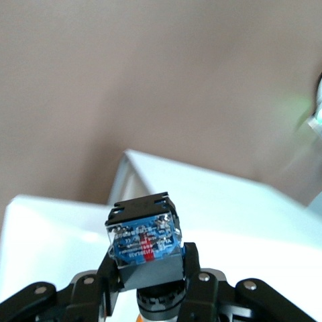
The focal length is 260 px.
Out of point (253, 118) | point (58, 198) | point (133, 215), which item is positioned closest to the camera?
point (133, 215)

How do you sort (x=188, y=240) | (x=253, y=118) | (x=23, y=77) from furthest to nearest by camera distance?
1. (x=253, y=118)
2. (x=23, y=77)
3. (x=188, y=240)

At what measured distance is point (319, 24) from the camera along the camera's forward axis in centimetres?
51.4

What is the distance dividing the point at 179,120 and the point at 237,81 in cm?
13.9

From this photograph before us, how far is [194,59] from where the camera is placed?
1.520ft

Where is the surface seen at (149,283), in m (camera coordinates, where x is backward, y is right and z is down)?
(-0.133, -0.006, 0.063)

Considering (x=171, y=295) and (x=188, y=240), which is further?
(x=188, y=240)

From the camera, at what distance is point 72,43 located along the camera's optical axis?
40.1 cm

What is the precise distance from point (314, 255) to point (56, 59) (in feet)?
1.471

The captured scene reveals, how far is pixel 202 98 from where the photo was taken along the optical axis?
494mm

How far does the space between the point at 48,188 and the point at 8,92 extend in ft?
0.559

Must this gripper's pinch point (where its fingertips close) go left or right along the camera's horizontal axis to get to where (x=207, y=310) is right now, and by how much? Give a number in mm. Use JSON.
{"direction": "right", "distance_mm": 21}

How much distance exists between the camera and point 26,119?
41.8 centimetres

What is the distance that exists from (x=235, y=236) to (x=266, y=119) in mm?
364

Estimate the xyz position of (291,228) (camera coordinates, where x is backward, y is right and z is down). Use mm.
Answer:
(-352, 181, 95)

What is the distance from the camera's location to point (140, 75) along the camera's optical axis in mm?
446

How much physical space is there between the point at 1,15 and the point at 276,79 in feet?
1.611

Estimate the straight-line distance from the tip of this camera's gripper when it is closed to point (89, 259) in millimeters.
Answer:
109

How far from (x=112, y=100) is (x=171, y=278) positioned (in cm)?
36.5

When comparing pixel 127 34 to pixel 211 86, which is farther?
pixel 211 86

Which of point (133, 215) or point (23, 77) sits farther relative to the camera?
point (23, 77)

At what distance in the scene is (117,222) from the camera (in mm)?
126

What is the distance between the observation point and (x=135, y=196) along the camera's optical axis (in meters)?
0.374

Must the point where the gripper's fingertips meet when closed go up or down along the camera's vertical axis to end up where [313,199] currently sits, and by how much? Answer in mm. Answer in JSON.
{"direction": "down", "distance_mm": 45}

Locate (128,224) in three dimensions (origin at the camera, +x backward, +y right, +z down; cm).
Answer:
(-12.5, -1.6, 3.1)

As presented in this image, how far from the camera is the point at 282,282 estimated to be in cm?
30.0

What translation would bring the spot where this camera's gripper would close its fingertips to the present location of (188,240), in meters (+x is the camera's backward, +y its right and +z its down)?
(-0.086, 0.032, 0.017)
